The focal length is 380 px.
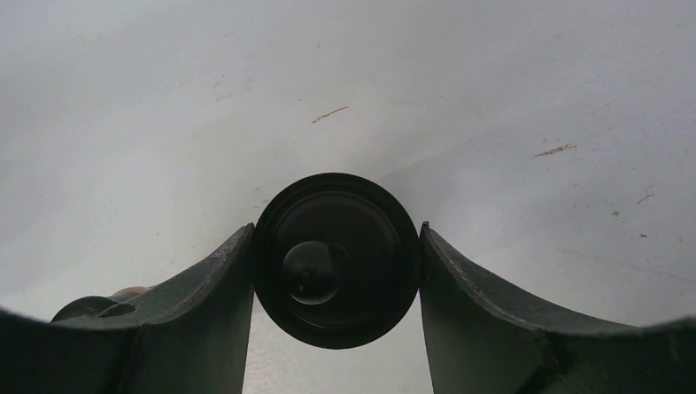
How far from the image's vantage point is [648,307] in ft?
0.711

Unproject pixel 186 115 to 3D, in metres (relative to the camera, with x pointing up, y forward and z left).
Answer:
(0.058, 0.266, 0.114)

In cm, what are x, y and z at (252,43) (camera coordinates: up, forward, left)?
(10.7, 26.3, 6.6)

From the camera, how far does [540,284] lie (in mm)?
226

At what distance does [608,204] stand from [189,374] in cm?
24.0

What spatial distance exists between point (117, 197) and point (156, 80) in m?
0.089

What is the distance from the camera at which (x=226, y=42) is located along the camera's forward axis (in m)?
0.266

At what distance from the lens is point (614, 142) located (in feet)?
0.739

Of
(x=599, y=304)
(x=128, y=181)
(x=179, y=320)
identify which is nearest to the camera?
(x=179, y=320)

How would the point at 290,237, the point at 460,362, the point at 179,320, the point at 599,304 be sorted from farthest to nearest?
the point at 599,304
the point at 290,237
the point at 460,362
the point at 179,320

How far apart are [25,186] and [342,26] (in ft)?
0.867

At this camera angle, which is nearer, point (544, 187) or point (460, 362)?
point (460, 362)

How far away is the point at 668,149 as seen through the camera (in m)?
0.221

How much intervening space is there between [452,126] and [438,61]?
1.70 inches

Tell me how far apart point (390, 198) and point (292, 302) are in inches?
1.95

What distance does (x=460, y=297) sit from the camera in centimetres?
8.7

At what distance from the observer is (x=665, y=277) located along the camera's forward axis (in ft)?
0.710

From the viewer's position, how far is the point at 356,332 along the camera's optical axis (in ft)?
0.434

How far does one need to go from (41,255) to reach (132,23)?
18.4 centimetres

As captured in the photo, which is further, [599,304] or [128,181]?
[128,181]

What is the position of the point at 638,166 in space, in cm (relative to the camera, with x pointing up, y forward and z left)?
(1.8, 22.2, -17.0)

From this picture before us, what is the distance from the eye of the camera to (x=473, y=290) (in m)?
0.086

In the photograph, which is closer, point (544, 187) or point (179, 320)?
point (179, 320)
